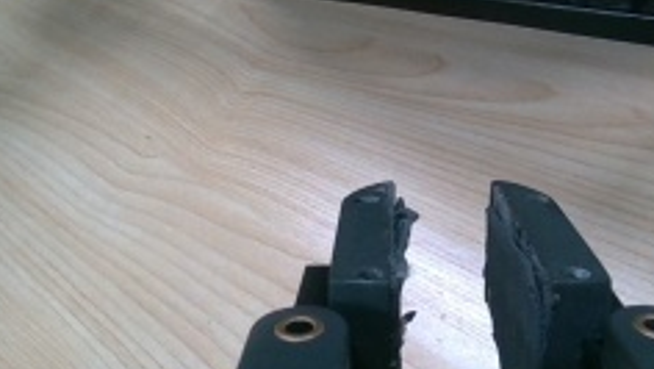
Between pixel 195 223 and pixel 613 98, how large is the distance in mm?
172

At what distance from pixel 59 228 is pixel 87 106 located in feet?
0.269

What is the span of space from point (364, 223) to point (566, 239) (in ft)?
0.097

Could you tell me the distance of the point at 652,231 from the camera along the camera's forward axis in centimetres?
17.0

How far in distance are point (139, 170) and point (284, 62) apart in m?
0.086

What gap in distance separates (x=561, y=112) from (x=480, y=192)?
4.2cm

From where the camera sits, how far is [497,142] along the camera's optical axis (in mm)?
213

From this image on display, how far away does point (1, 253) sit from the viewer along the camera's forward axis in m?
0.310

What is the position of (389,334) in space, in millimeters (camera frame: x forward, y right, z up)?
(77, 8, -19)

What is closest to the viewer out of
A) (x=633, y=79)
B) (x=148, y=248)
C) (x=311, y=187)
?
(x=633, y=79)

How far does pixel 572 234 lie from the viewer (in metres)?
0.083

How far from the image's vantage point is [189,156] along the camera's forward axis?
28.7 centimetres

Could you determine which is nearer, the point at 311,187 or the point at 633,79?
the point at 633,79

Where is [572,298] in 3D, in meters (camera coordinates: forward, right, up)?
(0.072, 0.031, -0.014)

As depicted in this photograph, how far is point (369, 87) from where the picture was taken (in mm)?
259

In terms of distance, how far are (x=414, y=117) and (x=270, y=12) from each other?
0.125 meters

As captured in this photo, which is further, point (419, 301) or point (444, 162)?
point (444, 162)

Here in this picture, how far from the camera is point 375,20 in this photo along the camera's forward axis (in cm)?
28.2

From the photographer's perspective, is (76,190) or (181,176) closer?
(181,176)

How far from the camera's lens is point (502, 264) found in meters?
0.092

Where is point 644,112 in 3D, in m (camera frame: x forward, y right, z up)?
(0.193, 0.107, 0.024)

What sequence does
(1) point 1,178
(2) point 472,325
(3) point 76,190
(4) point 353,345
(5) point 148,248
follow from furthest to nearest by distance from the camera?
(1) point 1,178
(3) point 76,190
(5) point 148,248
(2) point 472,325
(4) point 353,345

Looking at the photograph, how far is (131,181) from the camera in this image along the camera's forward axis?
0.972 ft
